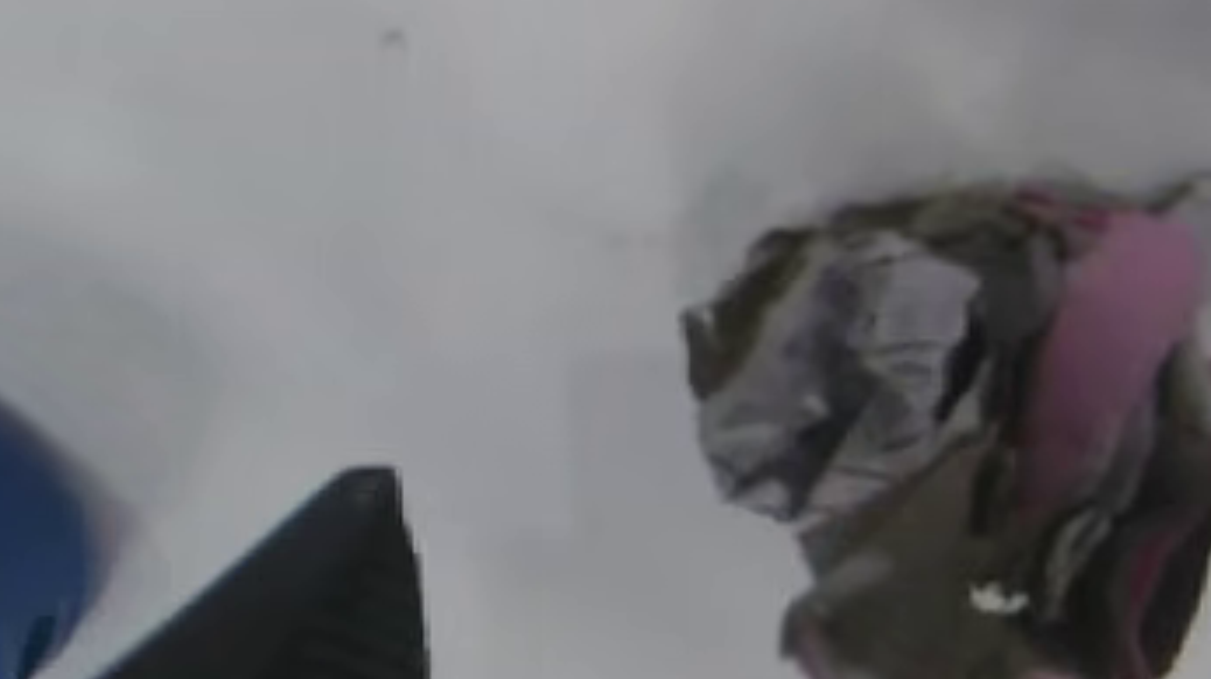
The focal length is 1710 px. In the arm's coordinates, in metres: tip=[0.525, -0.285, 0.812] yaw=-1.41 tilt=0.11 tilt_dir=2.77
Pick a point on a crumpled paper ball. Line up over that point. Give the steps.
Crumpled paper ball: at (992, 449)
Spot straight below the gripper: (843, 512)
Gap right in the image ≈ 0.010 m
Gap up in the image ≈ 0.006 m
Image right, in the arm's axes = (cos(yaw), sin(yaw)) = (cos(-1.41), sin(-1.41)) = (0.160, -0.987)
Image up, in the arm's axes = (-sin(yaw), cos(yaw)) = (0.987, 0.160)
Move = gap right * image right + gap up * image up = 0.010 * (0.160, -0.987) + 0.006 * (0.987, 0.160) = (0.008, -0.009) m
Goal = tip + move = (0.525, -0.285) + (0.008, -0.009) = (0.533, -0.294) m
Distance to move = sqrt(0.008^2 + (-0.009)^2) = 0.012 m
Lined up already (within 0.02 m)? 0.012 < 0.02, so yes
